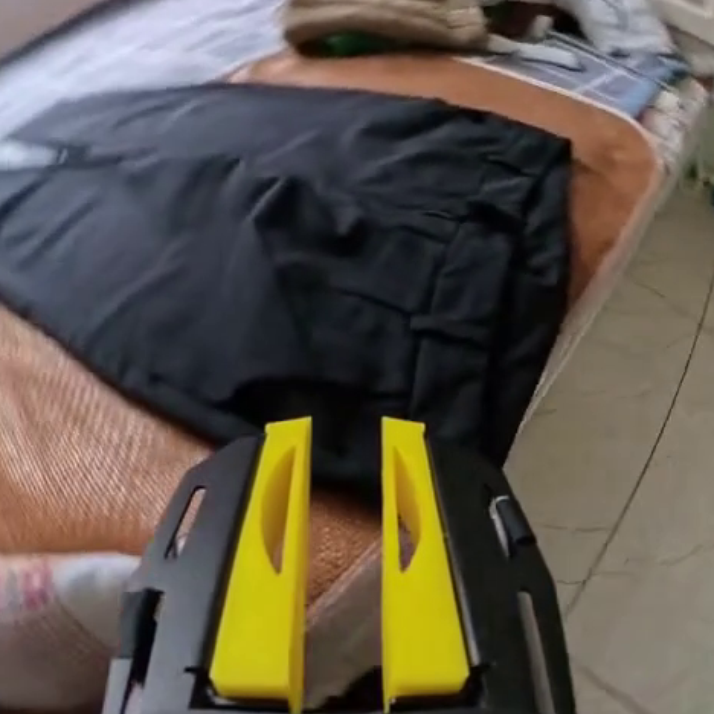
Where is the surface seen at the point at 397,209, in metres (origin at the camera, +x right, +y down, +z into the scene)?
(0.033, -0.122, 0.345)

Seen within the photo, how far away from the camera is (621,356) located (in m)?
0.859

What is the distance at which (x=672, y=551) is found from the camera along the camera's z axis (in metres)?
0.619

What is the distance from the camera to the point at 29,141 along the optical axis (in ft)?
1.850

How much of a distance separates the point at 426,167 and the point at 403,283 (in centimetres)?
17.1

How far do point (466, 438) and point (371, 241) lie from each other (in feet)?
0.535

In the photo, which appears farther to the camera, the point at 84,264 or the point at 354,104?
the point at 354,104

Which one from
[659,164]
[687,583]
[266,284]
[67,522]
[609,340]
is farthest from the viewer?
[609,340]

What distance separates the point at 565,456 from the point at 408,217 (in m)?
0.608

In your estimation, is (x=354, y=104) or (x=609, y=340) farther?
(x=609, y=340)

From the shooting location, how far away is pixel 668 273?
1.008 meters

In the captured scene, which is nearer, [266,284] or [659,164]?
[266,284]

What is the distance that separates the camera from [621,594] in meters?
0.586

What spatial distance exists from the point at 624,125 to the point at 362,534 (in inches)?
24.52

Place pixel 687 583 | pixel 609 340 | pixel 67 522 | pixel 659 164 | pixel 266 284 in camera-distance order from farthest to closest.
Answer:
pixel 609 340 > pixel 687 583 > pixel 659 164 > pixel 266 284 > pixel 67 522

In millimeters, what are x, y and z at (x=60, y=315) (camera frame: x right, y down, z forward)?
(-246, -44, 309)

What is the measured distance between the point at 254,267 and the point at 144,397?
0.378 ft

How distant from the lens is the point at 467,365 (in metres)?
0.263

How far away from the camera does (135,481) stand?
219 millimetres

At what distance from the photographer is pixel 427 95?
521mm

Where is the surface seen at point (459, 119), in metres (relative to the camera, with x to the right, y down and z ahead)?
(0.116, -0.278, 0.456)

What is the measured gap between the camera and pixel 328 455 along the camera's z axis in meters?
0.229

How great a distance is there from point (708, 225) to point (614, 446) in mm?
1026
